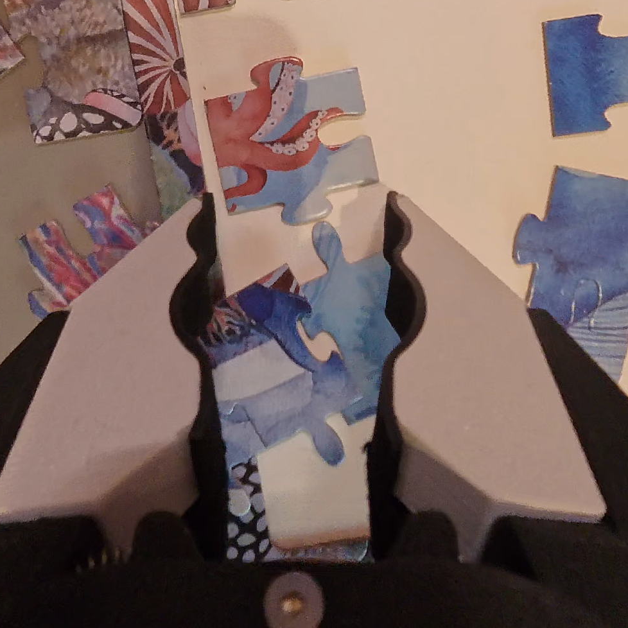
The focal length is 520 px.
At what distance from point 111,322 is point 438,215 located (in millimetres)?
106

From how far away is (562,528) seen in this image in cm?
6.5

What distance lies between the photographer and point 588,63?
14.8cm

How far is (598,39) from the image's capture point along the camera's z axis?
14.6 cm

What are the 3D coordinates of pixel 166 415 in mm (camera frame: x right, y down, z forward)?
(-21, 13, 75)

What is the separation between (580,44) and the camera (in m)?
0.15

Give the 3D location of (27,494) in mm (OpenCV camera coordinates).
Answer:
(-35, 21, 65)

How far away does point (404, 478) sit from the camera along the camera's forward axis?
77mm

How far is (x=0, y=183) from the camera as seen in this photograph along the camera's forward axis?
0.15m

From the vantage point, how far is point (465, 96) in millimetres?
149

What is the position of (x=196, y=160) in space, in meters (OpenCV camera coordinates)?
(-0.036, -0.048, 0.151)

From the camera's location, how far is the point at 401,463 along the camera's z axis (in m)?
0.08

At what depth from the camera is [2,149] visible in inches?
5.85
